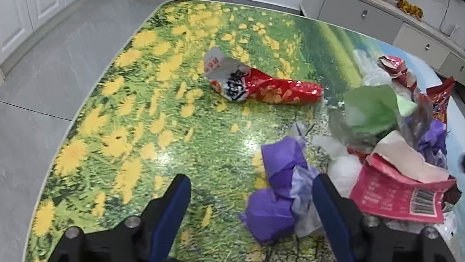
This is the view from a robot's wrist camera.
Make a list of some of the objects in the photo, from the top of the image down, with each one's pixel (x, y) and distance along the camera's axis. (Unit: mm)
- red plastic wrapper: [396, 67], 273 mm
- red plastic wrapper: [237, 81], 198 mm
- red plastic wrapper: [440, 95], 220 mm
- green crumpled paper: [372, 110], 152 mm
- purple crumpled paper: [432, 145], 160 mm
- purple crumpled paper: [280, 158], 133 mm
- red plastic wrapper: [380, 189], 115 mm
- purple crumpled paper: [269, 216], 117 mm

